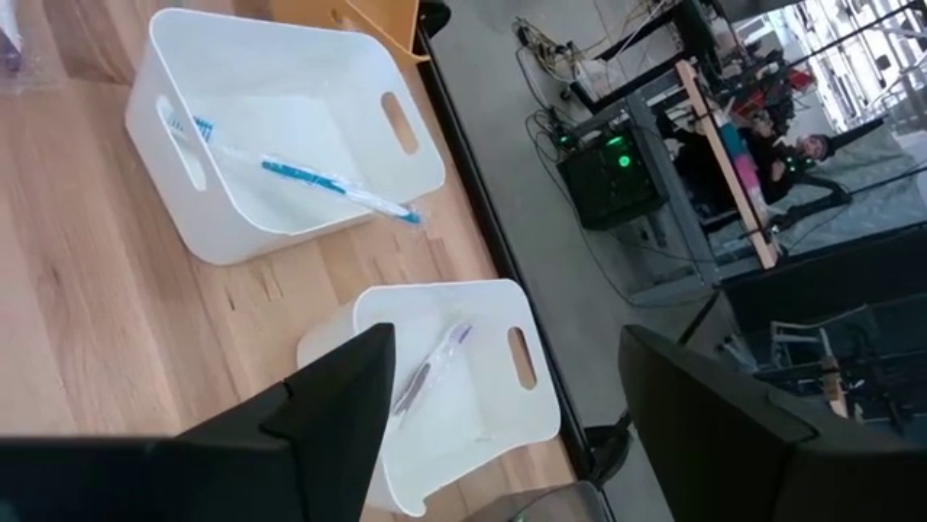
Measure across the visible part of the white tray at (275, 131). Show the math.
True size ≈ 20.7 cm
Opposite edges: (144, 162), (394, 63)
Apparent size = sqrt((394 - 144)^2 + (162 - 63)^2) = 269 px
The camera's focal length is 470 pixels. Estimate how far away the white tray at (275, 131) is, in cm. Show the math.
Distance from the camera = focal length * true size / apparent size = 470 * 20.7 / 269 = 36.2 cm
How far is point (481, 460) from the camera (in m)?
0.356
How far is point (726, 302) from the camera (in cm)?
424.1
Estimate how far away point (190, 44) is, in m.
0.284
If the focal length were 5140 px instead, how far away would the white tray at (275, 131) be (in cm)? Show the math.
Distance from the camera = focal length * true size / apparent size = 5140 * 20.7 / 269 = 395.5 cm
